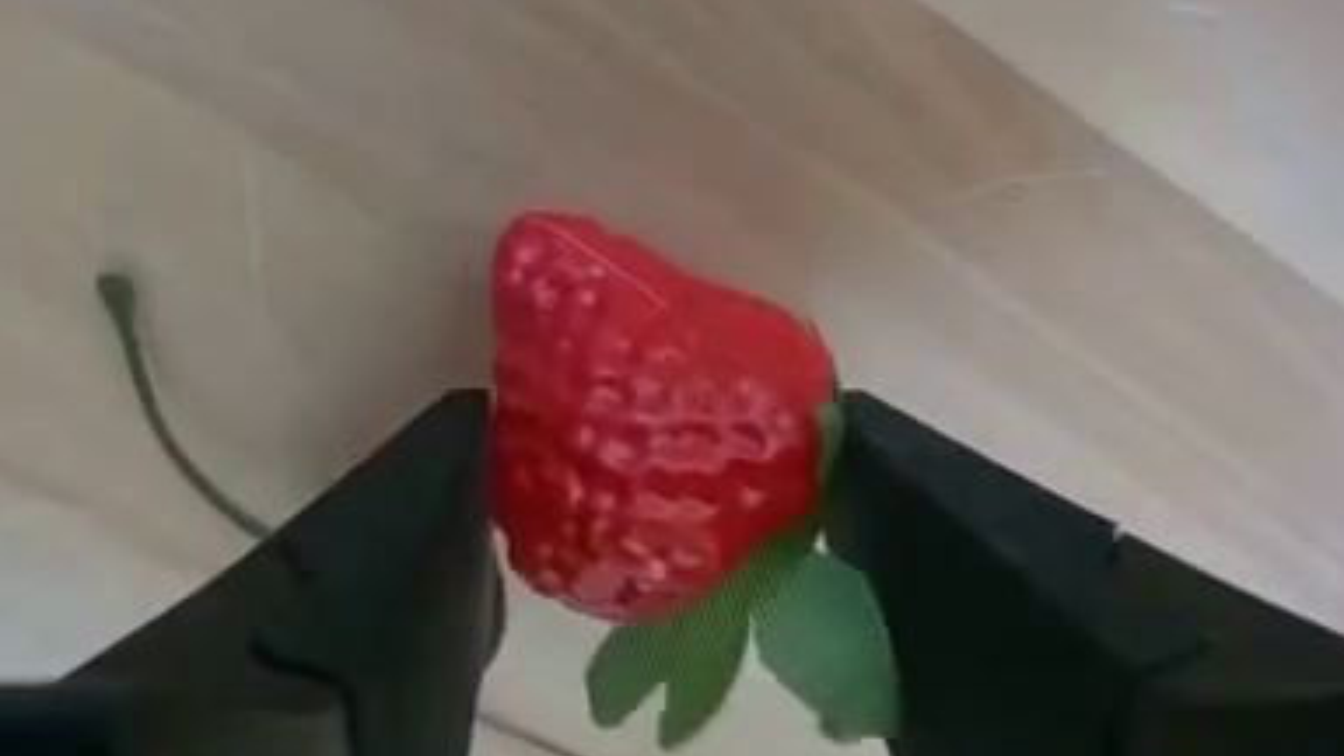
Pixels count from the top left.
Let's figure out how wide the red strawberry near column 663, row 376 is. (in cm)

Close to 2.7cm.

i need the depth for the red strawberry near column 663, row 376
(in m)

Somewhere near 0.093m.

